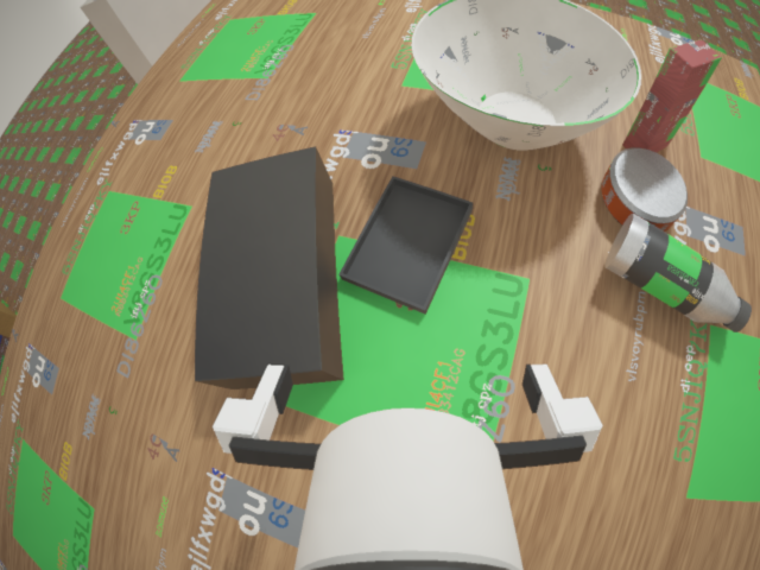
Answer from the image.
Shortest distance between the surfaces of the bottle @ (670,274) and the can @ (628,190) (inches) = 0.2
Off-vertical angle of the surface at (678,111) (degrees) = 0
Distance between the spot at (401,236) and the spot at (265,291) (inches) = 5.2
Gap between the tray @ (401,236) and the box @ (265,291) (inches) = 0.2
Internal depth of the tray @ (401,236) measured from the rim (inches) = 0.4
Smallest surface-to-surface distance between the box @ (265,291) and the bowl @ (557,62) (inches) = 4.4
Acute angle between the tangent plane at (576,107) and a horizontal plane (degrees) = 55
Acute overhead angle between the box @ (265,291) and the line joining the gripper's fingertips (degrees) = 83
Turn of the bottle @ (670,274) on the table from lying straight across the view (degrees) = 34
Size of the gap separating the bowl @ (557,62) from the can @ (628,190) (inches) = 1.5
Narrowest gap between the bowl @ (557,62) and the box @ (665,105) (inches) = 0.7
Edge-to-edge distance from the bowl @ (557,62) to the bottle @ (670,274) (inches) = 3.0
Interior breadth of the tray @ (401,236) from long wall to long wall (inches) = 3.0
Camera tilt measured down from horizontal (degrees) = 68
